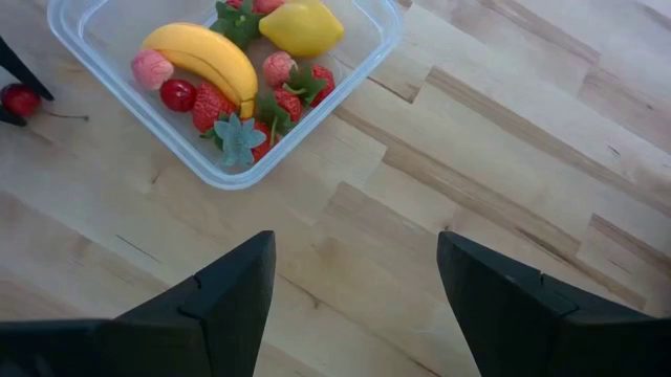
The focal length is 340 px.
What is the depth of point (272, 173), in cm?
27.0
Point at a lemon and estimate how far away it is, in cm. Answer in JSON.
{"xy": [301, 25], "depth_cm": 25.0}
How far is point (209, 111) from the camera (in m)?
0.238
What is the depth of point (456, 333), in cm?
26.6
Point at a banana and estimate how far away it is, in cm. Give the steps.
Location: (209, 61)
Edge pixels: (159, 27), (256, 93)
Span in the image = √((256 − 159)² + (93 − 27)²) = 117 px
True span ≈ 8.4 cm
Distance = focal length × true span ÷ span in the image = 340 × 8.4 ÷ 117 = 24.4 cm
